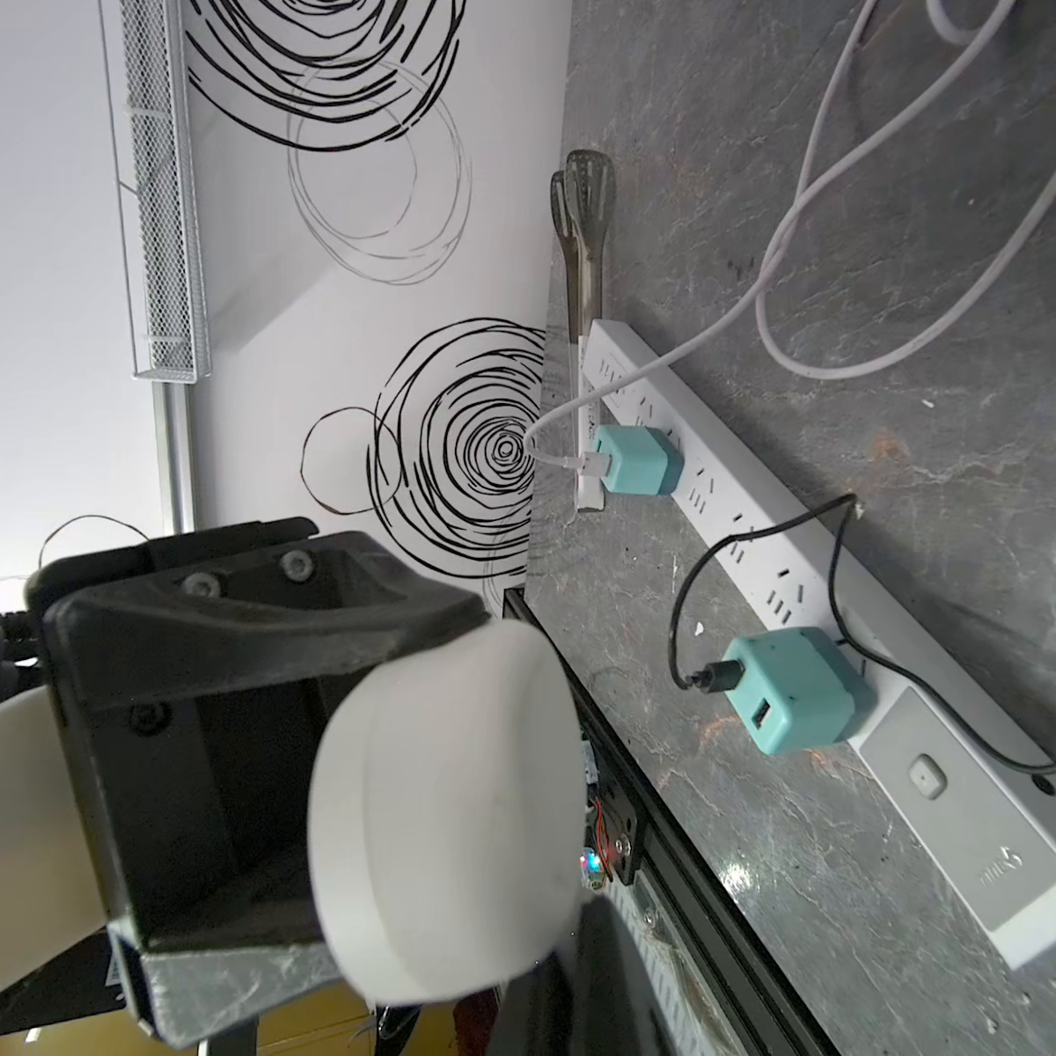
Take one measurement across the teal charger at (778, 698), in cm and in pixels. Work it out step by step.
Physical size ≈ 5.4 cm
Edges: (747, 730), (834, 643)
Apparent size = √((834 − 747)² + (730 − 643)²) = 123 px
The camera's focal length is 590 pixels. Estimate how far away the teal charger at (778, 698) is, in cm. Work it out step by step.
Distance from the camera = focal length × physical size ÷ apparent size = 590 × 5.4 ÷ 123 = 25.9 cm
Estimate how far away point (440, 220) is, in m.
0.665
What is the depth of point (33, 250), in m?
0.543
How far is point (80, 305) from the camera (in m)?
0.565
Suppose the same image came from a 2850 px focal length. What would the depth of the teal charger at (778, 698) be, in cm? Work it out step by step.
Distance from the camera = focal length × physical size ÷ apparent size = 2850 × 5.4 ÷ 123 = 125.1 cm
